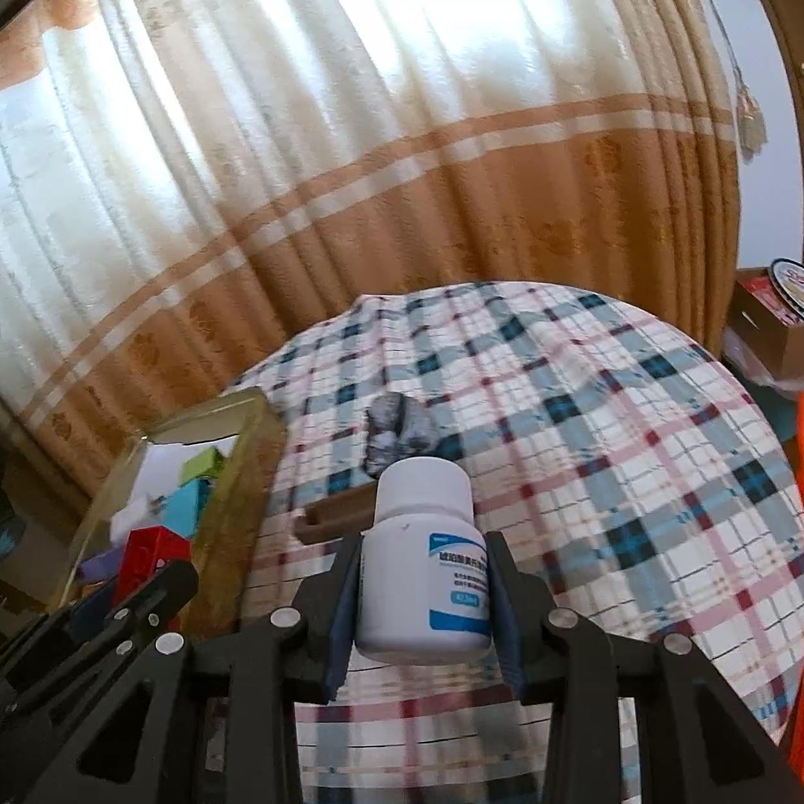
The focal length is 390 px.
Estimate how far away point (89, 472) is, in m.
0.796
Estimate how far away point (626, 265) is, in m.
0.653
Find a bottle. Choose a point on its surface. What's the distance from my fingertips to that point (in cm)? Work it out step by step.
Where the fingertips would meet: pixel (423, 549), depth ≈ 12.9 cm
Bottle: pixel (422, 564), depth ≈ 9.1 cm
Ahead = object depth - fingertip depth = 9.1 - 12.9 = -3.8 cm
Right of the fingertips ≈ 0.0 cm
Down from the fingertips ≈ -0.7 cm
Total distance = sqrt(ahead^2 + right^2 + down^2) = sqrt((-3.8)^2 + 0.0^2 + (-0.7)^2) = 3.9 cm
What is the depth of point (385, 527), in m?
0.102
